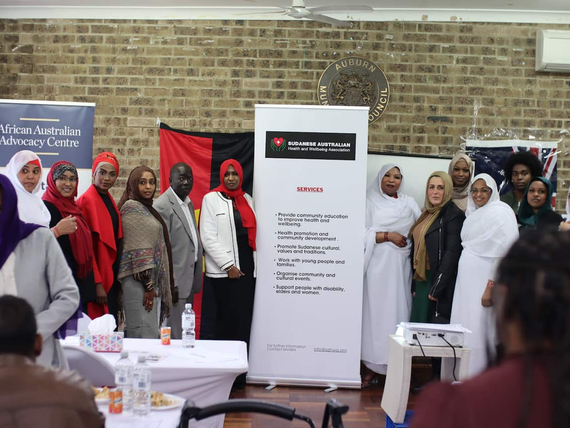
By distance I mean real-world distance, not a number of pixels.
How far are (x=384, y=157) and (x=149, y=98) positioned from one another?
7.97ft

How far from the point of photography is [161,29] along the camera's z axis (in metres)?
5.83

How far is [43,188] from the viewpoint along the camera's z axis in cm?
485

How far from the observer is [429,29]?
5.70 metres

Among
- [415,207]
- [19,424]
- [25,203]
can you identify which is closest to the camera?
[19,424]

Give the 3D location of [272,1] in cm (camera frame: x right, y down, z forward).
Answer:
(-11, -199, 546)

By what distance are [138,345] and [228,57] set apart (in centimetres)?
367

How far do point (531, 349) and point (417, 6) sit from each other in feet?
17.4

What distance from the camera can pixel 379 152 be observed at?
508cm

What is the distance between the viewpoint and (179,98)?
5.81m

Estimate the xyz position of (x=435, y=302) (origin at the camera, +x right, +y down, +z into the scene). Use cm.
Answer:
(120, 70, 463)

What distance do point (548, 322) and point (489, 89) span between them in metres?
5.29

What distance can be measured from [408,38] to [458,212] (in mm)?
2029

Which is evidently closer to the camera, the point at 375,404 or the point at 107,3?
the point at 375,404

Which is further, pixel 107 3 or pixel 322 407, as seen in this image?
pixel 107 3

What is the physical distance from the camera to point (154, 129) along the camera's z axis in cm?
582

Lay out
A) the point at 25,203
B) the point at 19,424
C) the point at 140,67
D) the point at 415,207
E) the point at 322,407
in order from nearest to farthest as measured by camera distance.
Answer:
the point at 19,424 → the point at 25,203 → the point at 322,407 → the point at 415,207 → the point at 140,67

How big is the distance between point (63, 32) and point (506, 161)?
4.49 meters

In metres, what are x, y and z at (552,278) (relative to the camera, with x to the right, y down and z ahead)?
(0.38, 0.09, 0.83)

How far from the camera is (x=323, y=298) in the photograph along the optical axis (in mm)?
4538

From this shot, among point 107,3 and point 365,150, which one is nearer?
point 365,150

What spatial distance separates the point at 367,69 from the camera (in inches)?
224

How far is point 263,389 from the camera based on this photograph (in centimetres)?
447
